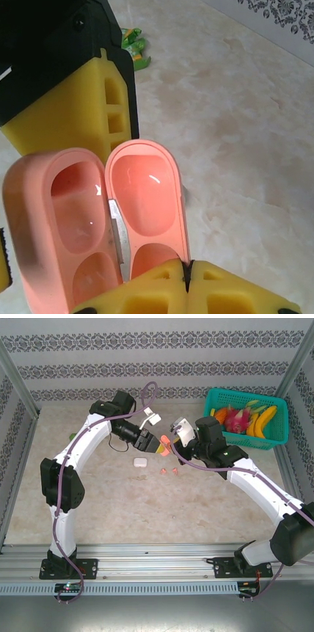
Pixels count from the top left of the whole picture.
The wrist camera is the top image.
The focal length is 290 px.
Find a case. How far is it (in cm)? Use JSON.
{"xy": [55, 224], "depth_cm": 7.2}
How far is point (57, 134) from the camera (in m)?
0.109
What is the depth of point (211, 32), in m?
0.539
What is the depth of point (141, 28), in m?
0.543
